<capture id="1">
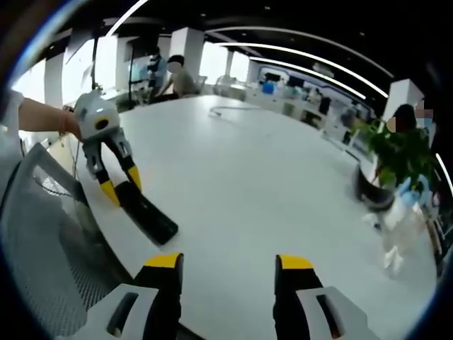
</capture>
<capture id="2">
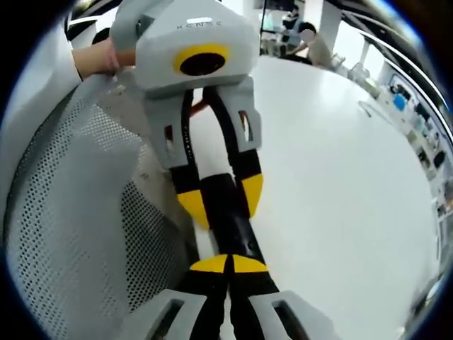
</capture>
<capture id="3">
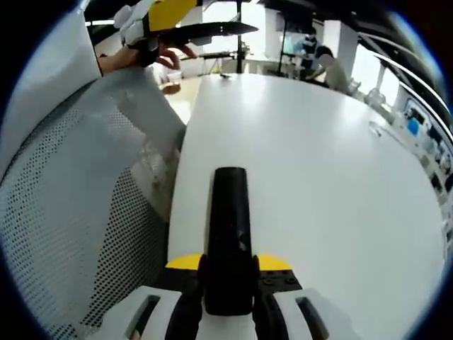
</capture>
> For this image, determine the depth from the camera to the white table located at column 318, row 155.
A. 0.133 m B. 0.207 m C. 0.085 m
B
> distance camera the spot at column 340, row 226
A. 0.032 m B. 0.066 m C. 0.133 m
C
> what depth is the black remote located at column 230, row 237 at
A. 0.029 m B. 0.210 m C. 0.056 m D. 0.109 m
D
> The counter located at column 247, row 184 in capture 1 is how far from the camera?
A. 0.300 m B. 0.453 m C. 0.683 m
A
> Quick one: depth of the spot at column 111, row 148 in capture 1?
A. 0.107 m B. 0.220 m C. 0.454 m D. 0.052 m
B
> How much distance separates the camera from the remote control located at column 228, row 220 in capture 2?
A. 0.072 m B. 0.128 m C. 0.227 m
B
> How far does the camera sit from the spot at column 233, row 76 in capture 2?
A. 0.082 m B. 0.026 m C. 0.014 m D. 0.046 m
A
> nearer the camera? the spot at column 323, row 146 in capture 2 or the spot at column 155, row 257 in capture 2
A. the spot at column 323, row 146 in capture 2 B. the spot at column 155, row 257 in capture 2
B
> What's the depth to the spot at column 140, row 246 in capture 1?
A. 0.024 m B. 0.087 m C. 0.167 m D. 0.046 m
C
